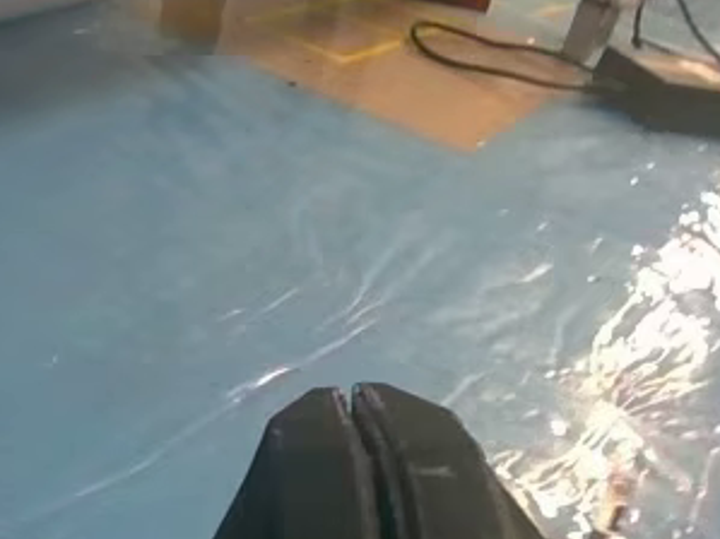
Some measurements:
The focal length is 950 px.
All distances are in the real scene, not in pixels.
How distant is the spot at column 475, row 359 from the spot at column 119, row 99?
~13.0 inches
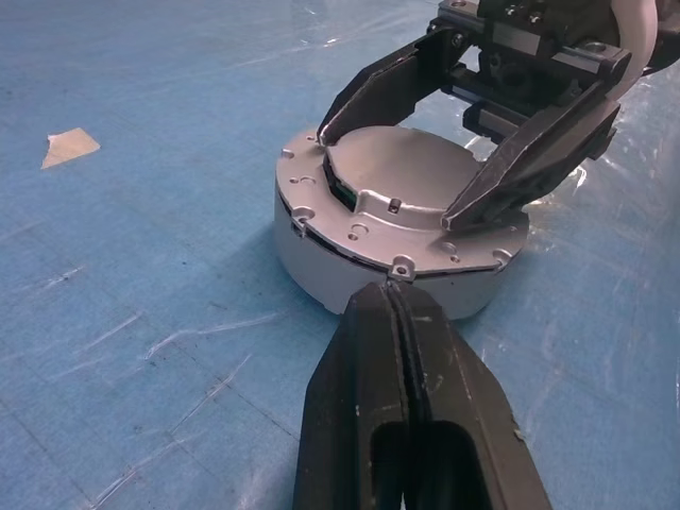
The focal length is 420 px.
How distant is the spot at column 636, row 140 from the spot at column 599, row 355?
~9.3 inches
